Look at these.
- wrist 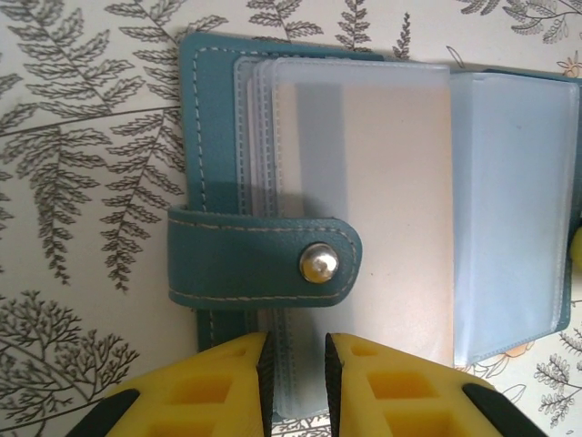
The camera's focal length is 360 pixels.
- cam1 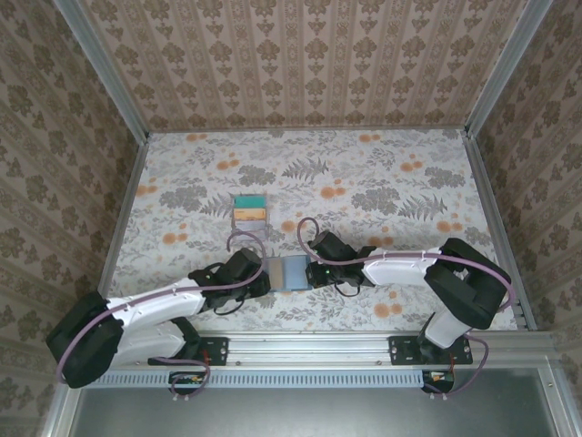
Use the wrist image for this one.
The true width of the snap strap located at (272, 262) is 21 mm.
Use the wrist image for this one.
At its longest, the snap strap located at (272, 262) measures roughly 44 mm.
